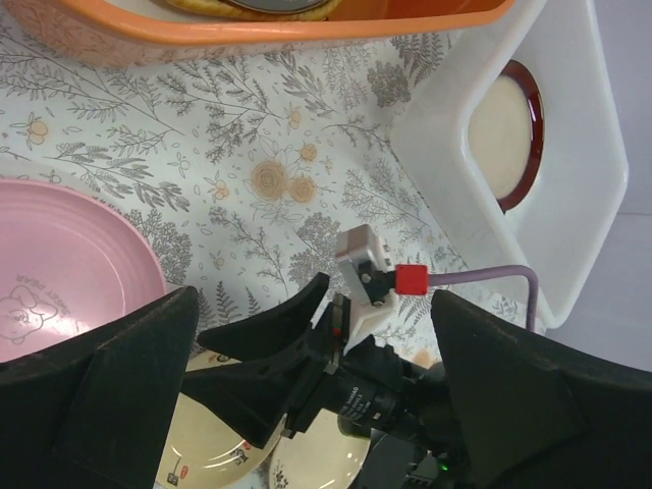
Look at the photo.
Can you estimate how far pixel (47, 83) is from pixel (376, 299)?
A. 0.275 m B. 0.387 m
A. 0.275 m
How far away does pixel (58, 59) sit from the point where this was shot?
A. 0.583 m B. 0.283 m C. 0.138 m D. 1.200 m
B. 0.283 m
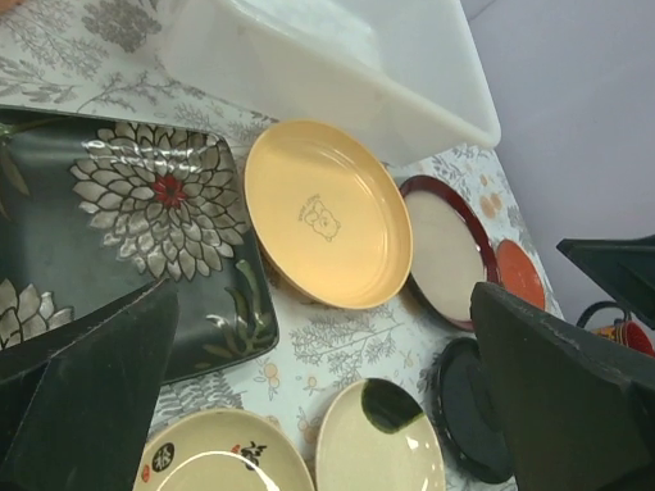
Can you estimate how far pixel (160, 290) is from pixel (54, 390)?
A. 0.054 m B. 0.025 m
A. 0.054 m
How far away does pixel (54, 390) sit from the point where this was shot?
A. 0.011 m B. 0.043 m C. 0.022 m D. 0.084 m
D. 0.084 m
